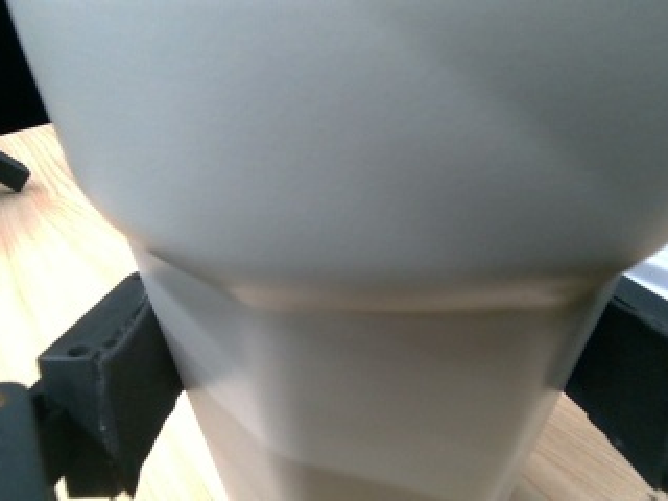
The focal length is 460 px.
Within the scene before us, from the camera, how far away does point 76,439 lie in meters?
0.065

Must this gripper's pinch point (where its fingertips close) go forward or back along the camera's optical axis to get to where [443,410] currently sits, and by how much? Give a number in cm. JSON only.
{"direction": "back", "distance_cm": 5.1}

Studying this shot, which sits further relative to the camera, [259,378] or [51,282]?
[51,282]

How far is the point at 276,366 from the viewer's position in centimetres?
5.8

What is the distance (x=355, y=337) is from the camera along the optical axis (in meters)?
0.053

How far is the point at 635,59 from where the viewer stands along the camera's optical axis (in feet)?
0.121

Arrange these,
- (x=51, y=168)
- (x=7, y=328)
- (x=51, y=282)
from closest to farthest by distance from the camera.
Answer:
(x=7, y=328)
(x=51, y=282)
(x=51, y=168)

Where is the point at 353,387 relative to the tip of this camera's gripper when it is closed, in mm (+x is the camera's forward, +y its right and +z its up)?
(-54, -5, -11)

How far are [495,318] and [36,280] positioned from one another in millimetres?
302

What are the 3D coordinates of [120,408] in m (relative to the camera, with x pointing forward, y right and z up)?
(0.066, -0.032, -0.023)

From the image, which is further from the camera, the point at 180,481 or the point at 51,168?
the point at 51,168

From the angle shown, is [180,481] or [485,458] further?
[180,481]

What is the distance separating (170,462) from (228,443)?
12.1 centimetres

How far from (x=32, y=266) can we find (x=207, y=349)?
288mm

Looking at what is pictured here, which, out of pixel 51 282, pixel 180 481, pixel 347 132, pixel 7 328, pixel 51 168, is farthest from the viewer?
pixel 51 168

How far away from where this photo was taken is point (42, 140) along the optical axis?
479mm

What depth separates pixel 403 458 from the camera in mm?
68

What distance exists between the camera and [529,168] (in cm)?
4.1

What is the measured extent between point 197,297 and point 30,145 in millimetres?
523

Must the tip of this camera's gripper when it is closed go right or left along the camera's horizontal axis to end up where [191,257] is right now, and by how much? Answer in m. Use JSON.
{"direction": "left", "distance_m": 0.023}

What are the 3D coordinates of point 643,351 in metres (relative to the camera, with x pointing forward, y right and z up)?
(0.071, 0.048, -0.016)

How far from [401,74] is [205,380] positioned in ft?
0.175

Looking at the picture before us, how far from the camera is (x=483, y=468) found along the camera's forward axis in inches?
2.84

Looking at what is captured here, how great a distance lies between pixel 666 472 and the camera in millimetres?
68

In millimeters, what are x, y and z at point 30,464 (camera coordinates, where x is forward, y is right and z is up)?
(50, -34, -24)

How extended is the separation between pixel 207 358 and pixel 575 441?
17.2 centimetres

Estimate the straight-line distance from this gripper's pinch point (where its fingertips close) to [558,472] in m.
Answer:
0.122
